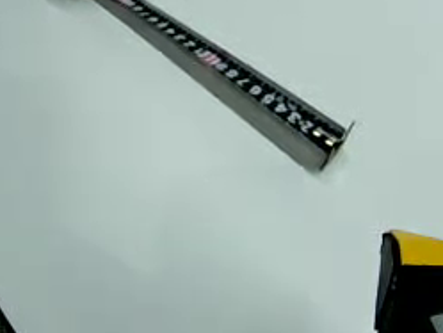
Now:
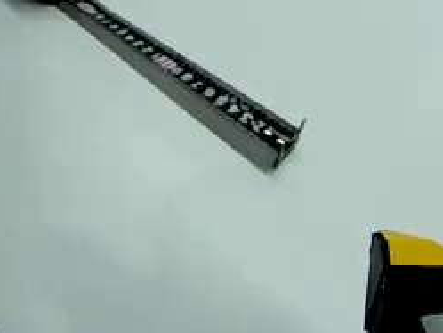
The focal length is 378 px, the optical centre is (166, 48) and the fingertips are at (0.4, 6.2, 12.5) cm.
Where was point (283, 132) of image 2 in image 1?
[331, 133]
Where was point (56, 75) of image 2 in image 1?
[89, 67]
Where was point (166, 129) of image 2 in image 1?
[205, 125]
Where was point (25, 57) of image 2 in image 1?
[58, 48]
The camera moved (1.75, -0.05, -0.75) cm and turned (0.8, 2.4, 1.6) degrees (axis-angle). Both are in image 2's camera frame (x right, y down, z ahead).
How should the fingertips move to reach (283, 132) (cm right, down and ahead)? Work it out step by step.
In image 1: (331, 133)
Lens distortion: too large to triangulate
Depth by eye ≈ 20.4 cm
Right of the camera ≈ 6.7 cm
Down from the camera ≈ 4.8 cm
Offset = (right, down, depth) - fingertips = (6.7, 4.8, 20.4) - (0.4, 6.2, 12.5) = (6.3, -1.4, 7.9) cm
If I closed now, would that point be between the fingertips? no
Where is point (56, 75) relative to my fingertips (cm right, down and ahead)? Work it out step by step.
In image 1: (89, 67)
Lens distortion: too large to triangulate
Depth by eye ≈ 25.7 cm
Right of the camera ≈ -7.7 cm
Down from the camera ≈ 1.9 cm
Offset = (right, down, depth) - fingertips = (-7.7, 1.9, 25.7) - (0.4, 6.2, 12.5) = (-8.1, -4.3, 13.2) cm
If I closed now, would that point be between the fingertips? no
